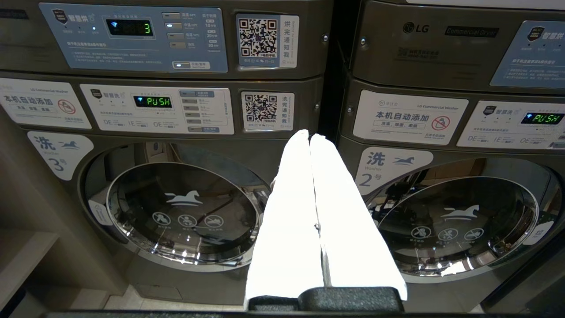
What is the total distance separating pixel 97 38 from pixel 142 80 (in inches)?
3.56

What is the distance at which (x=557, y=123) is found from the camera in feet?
1.779

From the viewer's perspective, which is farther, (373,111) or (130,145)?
(130,145)

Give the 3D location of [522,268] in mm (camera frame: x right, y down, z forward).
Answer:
(809, 359, 950)

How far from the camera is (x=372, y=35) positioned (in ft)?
1.560

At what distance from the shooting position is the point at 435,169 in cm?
64.4

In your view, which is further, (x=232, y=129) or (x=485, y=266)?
(x=485, y=266)

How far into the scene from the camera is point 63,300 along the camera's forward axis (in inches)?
45.79

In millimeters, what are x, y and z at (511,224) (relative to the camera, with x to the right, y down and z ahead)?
(628, 171, 774)

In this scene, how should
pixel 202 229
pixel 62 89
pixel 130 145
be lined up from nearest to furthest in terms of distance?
pixel 62 89
pixel 130 145
pixel 202 229

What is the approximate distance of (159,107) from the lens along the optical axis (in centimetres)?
56.3

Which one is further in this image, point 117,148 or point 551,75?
point 117,148

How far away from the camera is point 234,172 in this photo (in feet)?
2.271

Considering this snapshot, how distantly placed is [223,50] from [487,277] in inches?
41.58

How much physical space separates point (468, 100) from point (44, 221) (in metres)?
1.177

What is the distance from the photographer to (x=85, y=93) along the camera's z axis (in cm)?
55.1

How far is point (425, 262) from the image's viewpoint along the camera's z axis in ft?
2.884

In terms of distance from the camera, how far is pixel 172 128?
23.36 inches

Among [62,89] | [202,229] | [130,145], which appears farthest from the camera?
[202,229]

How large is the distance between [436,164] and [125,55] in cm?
64.7

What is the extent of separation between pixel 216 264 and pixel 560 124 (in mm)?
922

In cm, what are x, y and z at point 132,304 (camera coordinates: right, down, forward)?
(-61.0, 59.1, 118.4)

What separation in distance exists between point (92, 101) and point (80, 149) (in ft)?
0.519
